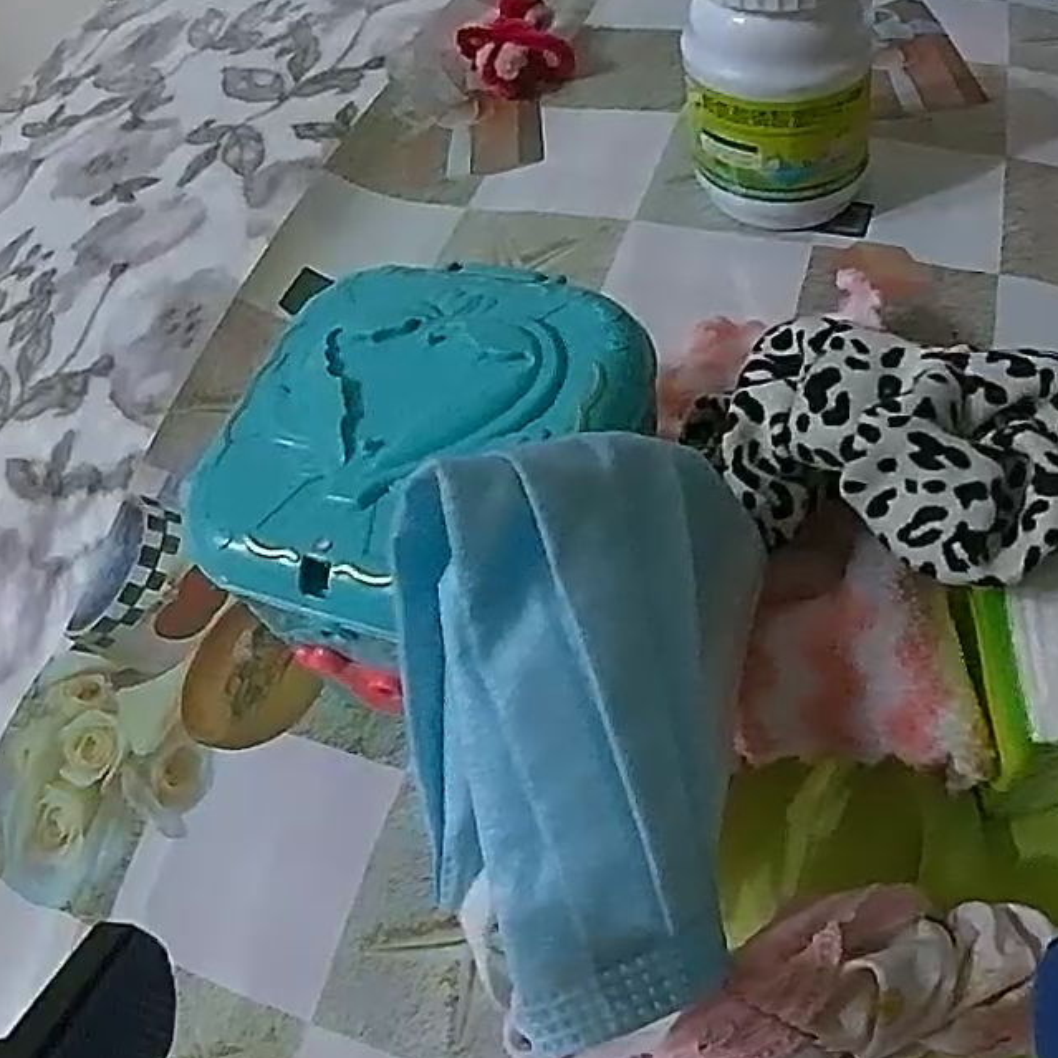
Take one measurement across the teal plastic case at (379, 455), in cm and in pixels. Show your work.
Physical span ≈ 9.1 cm
Opposite edges: (228, 595), (570, 281)
Span in pixels = √((570 − 228)² + (595 − 281)²) = 464 px
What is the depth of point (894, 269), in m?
0.30
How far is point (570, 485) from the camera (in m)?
0.15
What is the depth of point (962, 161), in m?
0.32
